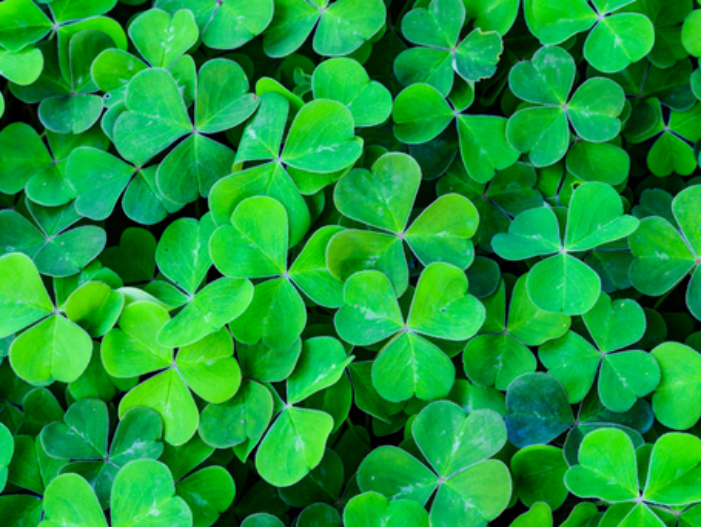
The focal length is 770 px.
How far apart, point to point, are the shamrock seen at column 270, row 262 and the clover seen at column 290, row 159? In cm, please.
2.4 cm.

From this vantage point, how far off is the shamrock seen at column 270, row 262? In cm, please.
17.2 cm.

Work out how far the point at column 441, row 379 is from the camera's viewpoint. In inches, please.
6.7 in.

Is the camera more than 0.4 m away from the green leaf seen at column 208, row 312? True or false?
False.

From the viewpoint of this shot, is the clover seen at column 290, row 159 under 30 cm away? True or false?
True.

